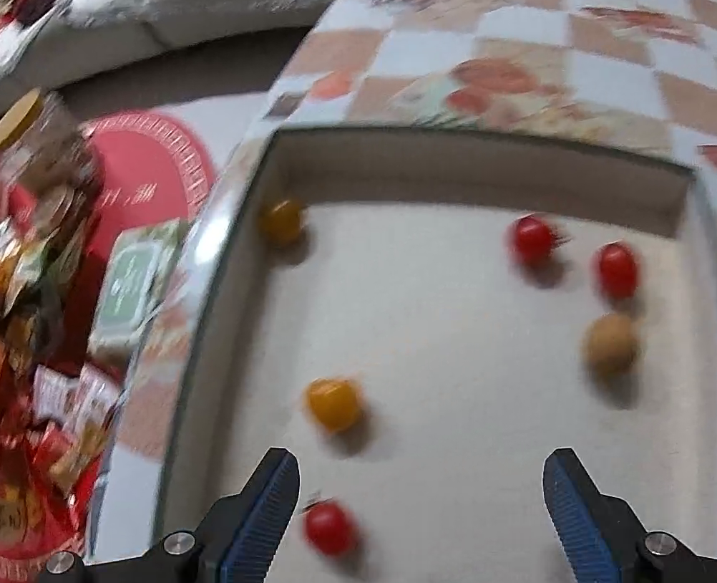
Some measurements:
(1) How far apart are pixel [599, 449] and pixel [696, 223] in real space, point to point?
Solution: 0.114 m
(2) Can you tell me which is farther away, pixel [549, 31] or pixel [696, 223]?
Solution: Pixel [549, 31]
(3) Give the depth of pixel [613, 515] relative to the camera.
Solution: 0.073 m
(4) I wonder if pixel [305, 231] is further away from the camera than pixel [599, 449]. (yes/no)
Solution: Yes
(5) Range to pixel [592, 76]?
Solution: 0.241 m
